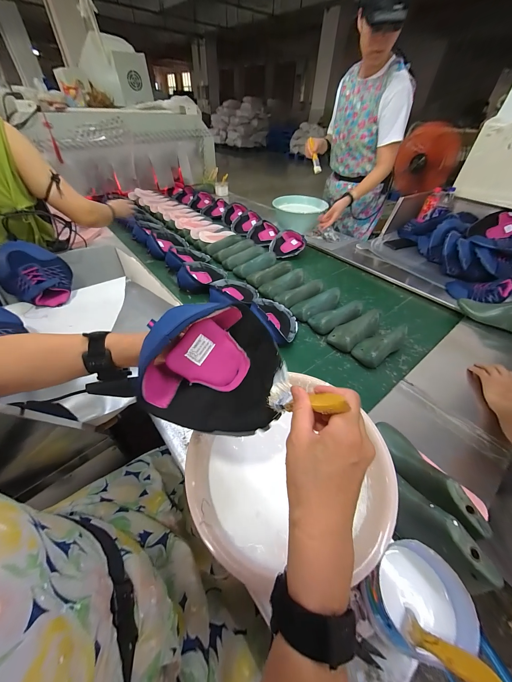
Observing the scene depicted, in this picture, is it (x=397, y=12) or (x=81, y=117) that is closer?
(x=397, y=12)

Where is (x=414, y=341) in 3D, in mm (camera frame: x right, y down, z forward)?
(525, 1, 796)

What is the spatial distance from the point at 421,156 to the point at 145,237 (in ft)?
6.636

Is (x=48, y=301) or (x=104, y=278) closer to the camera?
(x=48, y=301)

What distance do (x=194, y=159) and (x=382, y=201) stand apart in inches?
59.63

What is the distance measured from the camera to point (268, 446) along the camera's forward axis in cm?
44.5

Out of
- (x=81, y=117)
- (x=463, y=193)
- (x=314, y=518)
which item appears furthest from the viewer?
(x=81, y=117)

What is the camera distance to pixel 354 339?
2.429ft

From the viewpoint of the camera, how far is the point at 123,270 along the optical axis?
36.09 inches

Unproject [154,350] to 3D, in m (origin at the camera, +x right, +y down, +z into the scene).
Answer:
(-0.111, 0.011, 0.262)

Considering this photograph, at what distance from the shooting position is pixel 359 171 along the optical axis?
1.241m

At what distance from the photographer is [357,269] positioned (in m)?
1.136

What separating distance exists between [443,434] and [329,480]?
0.513 m

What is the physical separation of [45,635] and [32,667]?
0.062 ft

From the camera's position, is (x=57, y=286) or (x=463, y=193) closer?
(x=57, y=286)

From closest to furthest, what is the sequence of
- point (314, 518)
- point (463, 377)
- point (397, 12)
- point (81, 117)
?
1. point (314, 518)
2. point (463, 377)
3. point (397, 12)
4. point (81, 117)

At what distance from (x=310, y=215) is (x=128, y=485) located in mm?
1402

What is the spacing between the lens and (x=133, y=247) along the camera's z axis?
1304mm

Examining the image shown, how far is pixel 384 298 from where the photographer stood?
0.969 metres

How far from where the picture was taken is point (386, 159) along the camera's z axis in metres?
1.091

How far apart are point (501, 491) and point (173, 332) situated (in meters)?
0.754

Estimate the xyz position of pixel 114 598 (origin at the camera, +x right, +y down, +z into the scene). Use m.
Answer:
(-0.158, 0.286, 0.268)

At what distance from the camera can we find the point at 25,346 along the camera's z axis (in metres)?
0.317
